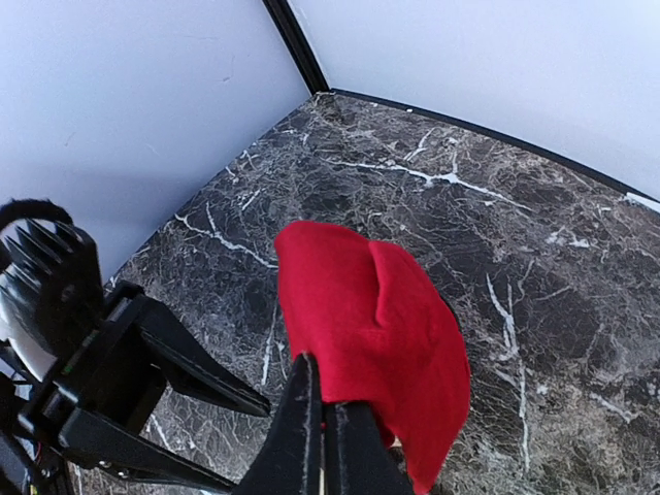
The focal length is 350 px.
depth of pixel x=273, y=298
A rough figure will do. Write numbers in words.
Fifteen inches.
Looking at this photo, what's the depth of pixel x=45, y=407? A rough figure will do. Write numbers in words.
Five inches.
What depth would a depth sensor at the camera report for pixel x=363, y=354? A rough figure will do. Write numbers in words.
Three inches.
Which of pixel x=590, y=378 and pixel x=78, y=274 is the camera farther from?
Pixel x=590, y=378.
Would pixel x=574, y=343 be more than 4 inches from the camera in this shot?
Yep.
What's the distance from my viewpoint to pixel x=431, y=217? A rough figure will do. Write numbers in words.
Fourteen inches.
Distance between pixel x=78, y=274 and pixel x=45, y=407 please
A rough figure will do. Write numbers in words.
Three inches.
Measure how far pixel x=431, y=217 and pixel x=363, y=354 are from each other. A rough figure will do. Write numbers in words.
Twelve inches.
